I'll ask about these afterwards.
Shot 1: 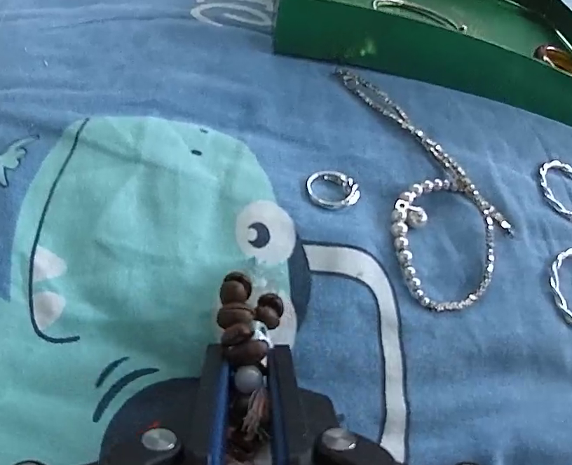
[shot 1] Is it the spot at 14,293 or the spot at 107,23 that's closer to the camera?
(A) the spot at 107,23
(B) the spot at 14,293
(B)

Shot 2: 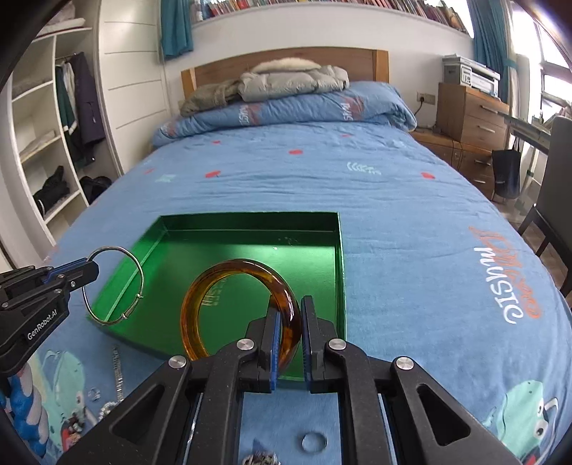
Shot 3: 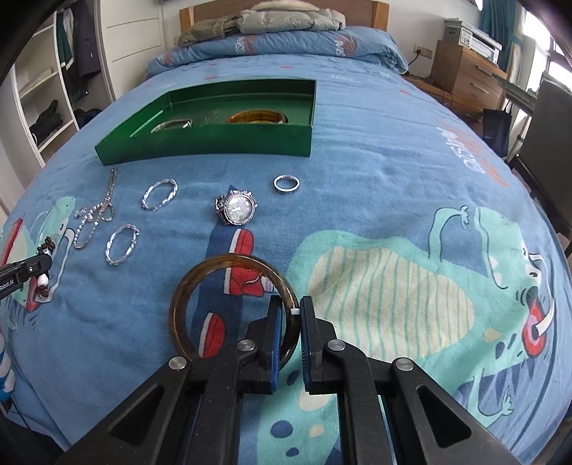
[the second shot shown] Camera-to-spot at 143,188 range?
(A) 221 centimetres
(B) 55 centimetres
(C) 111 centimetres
(B)

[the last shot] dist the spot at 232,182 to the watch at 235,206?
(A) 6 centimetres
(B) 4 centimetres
(B)

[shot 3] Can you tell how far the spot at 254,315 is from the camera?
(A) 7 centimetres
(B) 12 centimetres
(B)

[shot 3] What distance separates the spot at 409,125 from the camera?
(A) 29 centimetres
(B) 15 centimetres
(A)

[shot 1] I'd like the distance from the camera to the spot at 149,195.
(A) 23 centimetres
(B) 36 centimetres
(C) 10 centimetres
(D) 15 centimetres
(D)

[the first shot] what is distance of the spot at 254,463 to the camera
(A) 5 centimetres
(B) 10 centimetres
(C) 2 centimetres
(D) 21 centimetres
(B)

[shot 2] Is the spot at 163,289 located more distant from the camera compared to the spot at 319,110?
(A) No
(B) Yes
(A)

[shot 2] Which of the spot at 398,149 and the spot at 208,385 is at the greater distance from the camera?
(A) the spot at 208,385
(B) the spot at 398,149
(B)

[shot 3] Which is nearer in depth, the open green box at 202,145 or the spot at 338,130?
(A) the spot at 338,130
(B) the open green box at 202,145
(B)

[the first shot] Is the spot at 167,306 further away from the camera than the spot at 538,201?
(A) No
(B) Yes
(A)

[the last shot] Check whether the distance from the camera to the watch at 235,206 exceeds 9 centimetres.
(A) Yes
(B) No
(A)

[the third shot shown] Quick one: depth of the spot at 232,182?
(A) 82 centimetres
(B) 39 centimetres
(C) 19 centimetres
(C)

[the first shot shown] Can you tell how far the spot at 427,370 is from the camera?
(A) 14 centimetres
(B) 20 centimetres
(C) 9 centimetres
(A)

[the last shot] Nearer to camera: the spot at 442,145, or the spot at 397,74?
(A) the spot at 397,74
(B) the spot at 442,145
(B)

